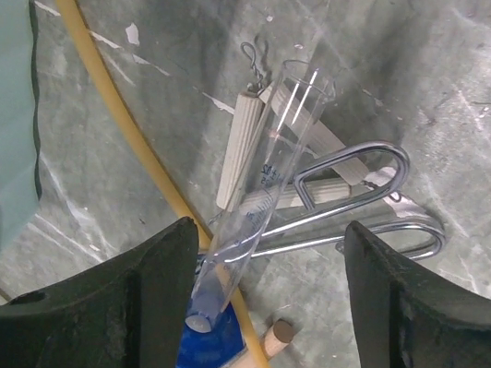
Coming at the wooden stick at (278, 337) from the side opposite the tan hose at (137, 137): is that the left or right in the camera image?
right

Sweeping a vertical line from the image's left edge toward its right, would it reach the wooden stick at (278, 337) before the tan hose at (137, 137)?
no

